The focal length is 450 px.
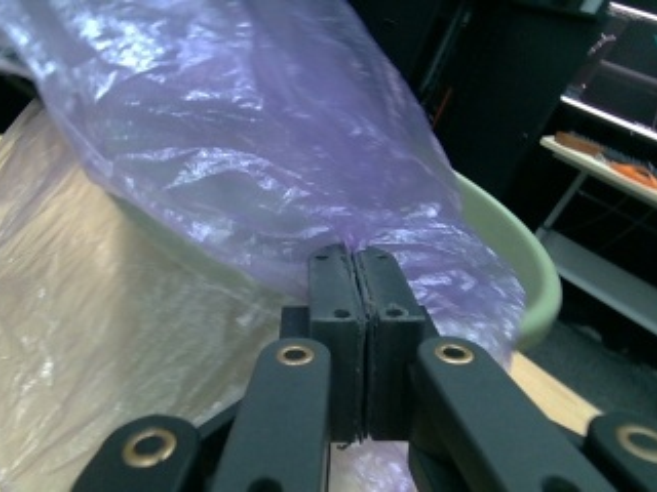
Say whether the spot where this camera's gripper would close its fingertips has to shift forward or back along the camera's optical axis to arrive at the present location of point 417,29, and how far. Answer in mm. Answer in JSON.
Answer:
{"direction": "forward", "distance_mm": 1368}

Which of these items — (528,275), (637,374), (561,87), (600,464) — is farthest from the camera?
(637,374)

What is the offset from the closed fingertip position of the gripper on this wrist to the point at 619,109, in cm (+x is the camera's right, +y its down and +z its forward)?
(101.8, -48.8, 149.6)

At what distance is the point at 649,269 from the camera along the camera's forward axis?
71.62 inches

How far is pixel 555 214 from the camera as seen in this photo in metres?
1.807

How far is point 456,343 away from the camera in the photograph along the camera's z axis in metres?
0.073

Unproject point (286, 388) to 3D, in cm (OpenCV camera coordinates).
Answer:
(-0.6, 2.0, 6.2)

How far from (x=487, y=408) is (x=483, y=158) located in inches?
73.65

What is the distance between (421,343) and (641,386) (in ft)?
7.281

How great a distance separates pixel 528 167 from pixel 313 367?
5.875 ft

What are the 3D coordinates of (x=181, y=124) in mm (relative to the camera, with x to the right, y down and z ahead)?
(-52, -43, 154)

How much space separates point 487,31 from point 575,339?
1353 mm

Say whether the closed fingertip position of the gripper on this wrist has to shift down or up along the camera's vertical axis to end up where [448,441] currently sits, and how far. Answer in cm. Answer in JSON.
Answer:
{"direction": "down", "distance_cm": 2.0}

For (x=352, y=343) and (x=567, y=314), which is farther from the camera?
(x=567, y=314)

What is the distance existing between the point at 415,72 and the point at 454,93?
0.196 metres

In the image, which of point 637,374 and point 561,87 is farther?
point 637,374

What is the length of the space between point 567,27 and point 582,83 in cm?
22.2

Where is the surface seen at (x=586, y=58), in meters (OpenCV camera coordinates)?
(0.835, -0.611, 1.477)

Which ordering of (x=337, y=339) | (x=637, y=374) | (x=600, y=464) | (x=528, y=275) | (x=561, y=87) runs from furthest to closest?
(x=637, y=374), (x=561, y=87), (x=528, y=275), (x=337, y=339), (x=600, y=464)

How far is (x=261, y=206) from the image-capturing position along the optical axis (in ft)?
0.471

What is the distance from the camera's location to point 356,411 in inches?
3.17

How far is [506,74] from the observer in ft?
5.673

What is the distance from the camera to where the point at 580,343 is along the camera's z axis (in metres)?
1.952

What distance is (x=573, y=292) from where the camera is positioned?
6.708 ft

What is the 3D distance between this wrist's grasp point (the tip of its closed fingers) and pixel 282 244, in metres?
0.029

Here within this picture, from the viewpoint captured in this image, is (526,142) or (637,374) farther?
(637,374)

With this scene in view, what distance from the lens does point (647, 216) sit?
1781 mm
